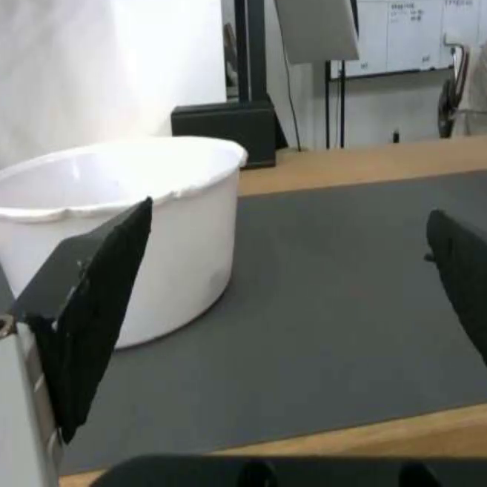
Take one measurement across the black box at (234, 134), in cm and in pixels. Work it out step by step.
Physical span: about 20.2 cm
Opposite edges: (173, 134), (276, 134)
Span in pixels = 276 - 173 = 103 px
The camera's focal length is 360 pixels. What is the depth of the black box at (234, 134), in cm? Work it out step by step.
Depth = focal length * physical span / span in pixels = 360 * 20.2 / 103 = 70.6 cm
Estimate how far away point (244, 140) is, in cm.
72.0
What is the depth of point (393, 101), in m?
3.179
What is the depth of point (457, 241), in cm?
10.8
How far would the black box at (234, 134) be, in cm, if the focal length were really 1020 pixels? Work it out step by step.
Depth = focal length * physical span / span in pixels = 1020 * 20.2 / 103 = 200.0 cm
